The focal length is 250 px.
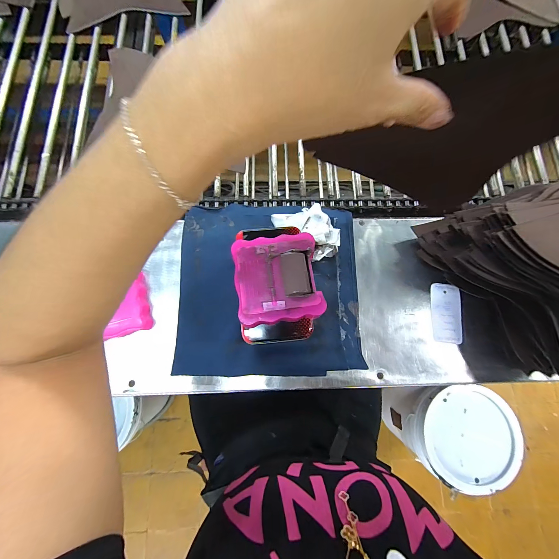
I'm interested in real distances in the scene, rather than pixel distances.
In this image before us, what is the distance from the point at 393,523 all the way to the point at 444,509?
3.997 feet

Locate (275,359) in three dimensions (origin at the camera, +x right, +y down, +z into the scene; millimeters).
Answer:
(-7, 128, 404)

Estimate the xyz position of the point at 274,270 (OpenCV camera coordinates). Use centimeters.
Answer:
(-0.6, -1.1, 31.3)

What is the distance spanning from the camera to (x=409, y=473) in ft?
3.37

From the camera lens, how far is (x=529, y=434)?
1130 millimetres

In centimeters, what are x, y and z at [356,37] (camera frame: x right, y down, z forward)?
(2.7, -8.7, 9.0)

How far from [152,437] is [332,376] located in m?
0.99

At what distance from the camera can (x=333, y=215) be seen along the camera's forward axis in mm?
475

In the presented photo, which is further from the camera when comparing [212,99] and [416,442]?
[416,442]

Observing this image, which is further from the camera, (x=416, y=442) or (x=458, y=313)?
(x=416, y=442)

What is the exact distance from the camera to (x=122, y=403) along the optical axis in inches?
28.66

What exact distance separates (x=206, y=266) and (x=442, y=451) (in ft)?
2.85

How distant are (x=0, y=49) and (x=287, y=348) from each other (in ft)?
3.02

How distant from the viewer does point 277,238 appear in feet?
1.07

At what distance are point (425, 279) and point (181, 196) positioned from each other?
46.1 cm

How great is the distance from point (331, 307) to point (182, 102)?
380mm

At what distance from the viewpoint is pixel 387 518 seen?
215 millimetres

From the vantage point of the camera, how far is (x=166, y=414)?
1.05 metres

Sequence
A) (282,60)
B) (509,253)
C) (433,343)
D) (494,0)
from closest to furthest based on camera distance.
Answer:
1. (282,60)
2. (509,253)
3. (433,343)
4. (494,0)

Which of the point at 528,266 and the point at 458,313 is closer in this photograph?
the point at 528,266

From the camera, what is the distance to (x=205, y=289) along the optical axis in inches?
16.40

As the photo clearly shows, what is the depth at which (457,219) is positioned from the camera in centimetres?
39.8

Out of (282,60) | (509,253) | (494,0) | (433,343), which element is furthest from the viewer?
(494,0)
